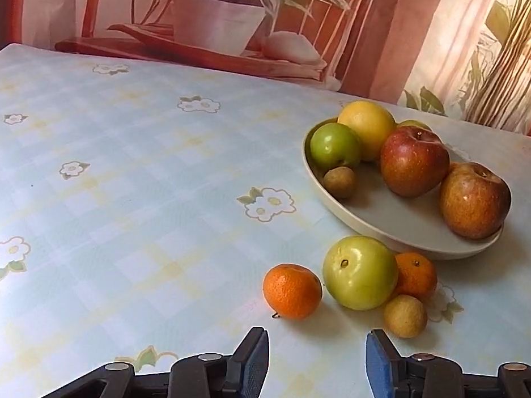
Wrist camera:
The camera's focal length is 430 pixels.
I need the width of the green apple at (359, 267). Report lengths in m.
approximately 0.047 metres
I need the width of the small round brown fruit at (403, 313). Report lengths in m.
approximately 0.027 metres
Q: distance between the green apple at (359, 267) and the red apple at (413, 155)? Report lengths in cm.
approximately 13.0 centimetres
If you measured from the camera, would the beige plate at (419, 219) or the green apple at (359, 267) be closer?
the green apple
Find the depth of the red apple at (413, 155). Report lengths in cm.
approximately 33.6 centimetres
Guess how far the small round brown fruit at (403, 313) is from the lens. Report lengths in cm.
approximately 25.7 centimetres
